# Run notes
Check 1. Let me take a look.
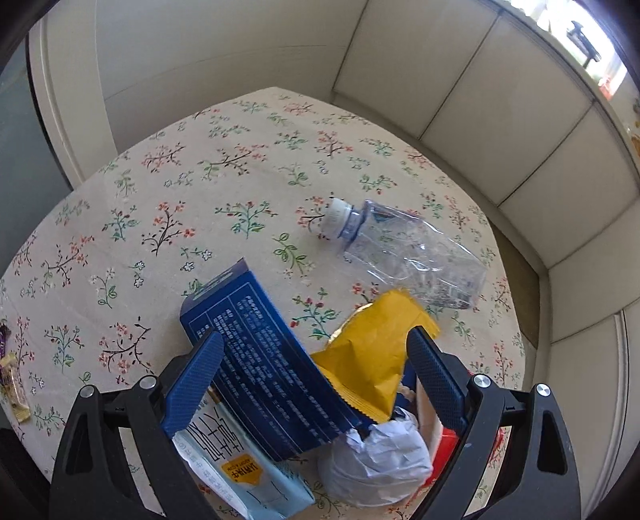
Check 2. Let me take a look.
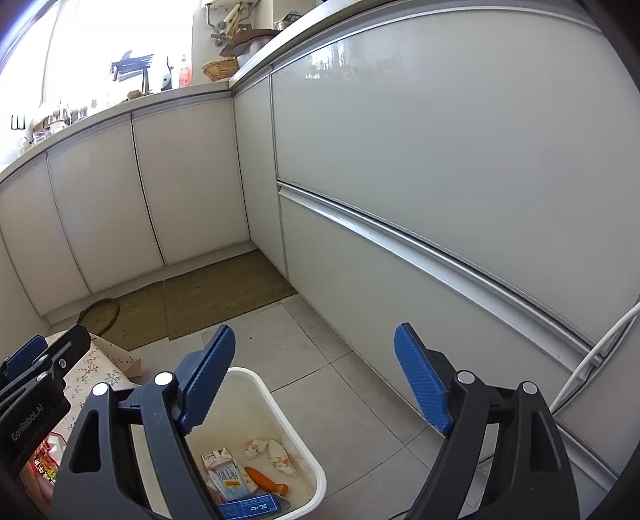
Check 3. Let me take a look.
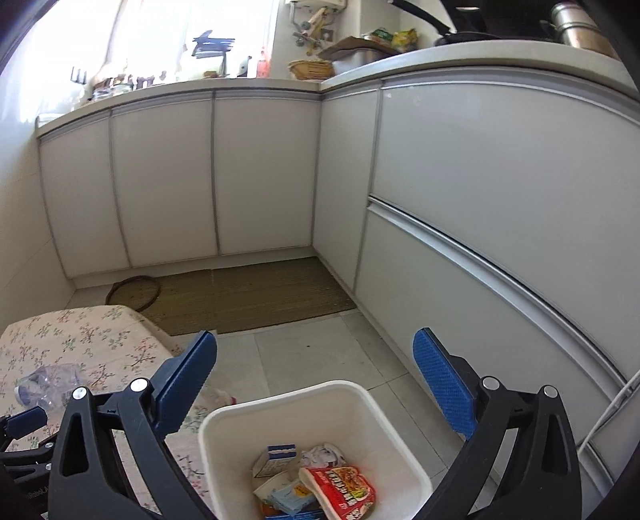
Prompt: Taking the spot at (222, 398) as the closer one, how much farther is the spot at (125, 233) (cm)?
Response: 42.2

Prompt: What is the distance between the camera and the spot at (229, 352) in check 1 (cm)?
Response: 12.5

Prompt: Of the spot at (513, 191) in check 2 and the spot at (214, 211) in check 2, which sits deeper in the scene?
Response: spot at (214, 211) in check 2

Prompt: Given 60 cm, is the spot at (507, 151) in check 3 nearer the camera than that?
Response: Yep

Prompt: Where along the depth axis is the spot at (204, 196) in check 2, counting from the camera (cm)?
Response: 86.9

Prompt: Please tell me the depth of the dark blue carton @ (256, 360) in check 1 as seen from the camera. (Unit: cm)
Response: 12.3

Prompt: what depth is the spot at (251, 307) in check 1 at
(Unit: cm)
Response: 13.4

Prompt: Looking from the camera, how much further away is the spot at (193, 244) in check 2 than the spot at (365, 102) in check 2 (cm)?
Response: 65.3

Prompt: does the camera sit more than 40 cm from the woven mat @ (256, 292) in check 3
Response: Yep

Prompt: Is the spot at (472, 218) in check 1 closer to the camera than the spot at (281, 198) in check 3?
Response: Yep

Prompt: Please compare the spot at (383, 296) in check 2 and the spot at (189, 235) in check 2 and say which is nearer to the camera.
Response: spot at (383, 296) in check 2

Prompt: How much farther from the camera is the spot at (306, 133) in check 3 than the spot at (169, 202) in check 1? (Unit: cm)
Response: 62.8

